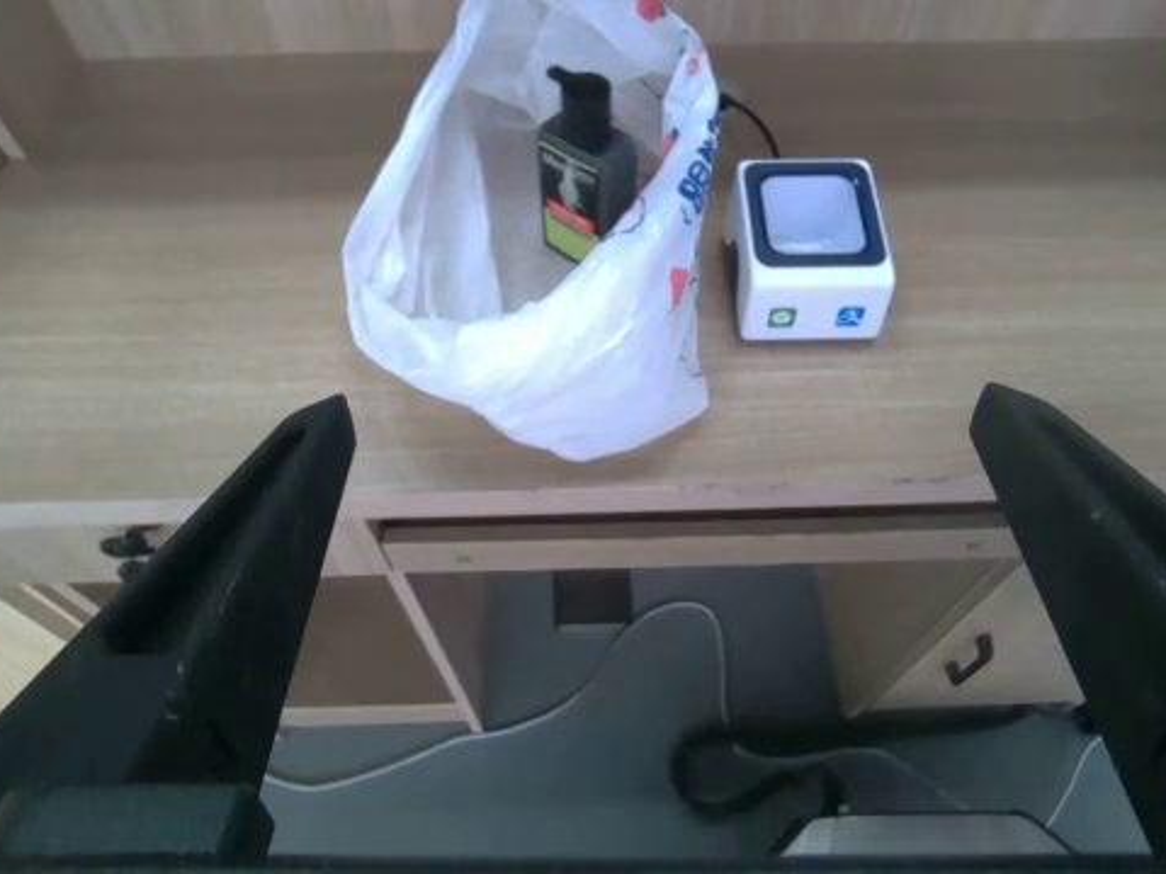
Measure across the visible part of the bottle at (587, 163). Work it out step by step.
True size ≈ 6.3 cm
Edges: (540, 163), (635, 163)
Size in the image = 635 - 540 = 95 px
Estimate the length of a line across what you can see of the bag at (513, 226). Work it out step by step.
True size ≈ 22.1 cm
Edges: (354, 221), (699, 233)
Size in the image = √((699 - 354)² + (233 - 221)²) = 345 px
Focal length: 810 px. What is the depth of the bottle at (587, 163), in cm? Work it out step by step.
Distance from the camera = focal length × true size / size in the image = 810 × 6.3 / 95 = 53.7 cm
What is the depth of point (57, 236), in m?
0.603
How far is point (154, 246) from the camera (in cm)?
59.6
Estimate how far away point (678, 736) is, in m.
1.086
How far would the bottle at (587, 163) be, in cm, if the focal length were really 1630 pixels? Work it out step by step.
Distance from the camera = focal length × true size / size in the image = 1630 × 6.3 / 95 = 108.1 cm
